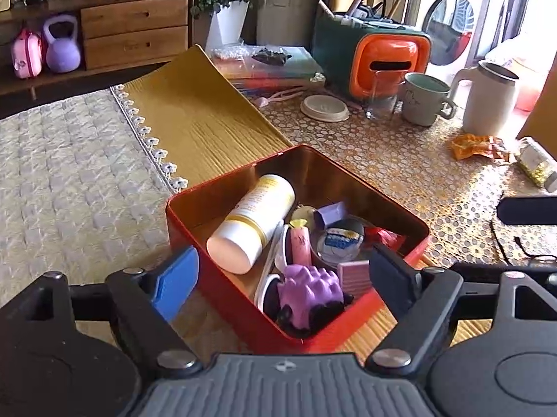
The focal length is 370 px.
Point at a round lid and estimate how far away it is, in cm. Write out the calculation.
Pixel: (326, 108)
Edge pixels: (300, 106), (348, 110)
Span in the image = sqrt((348 - 300)^2 + (110 - 106)^2) = 48 px
Actual span: about 8.3 cm
Depth = focal length * actual span / span in the image = 370 * 8.3 / 48 = 64.0 cm
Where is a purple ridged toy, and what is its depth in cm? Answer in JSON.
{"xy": [313, 290], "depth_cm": 26.6}
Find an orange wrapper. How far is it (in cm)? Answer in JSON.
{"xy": [477, 147], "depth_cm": 55.4}
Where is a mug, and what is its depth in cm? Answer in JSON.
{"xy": [426, 99], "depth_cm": 59.6}
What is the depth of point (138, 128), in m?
0.525
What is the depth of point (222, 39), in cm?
172.3
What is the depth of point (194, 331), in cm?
27.9
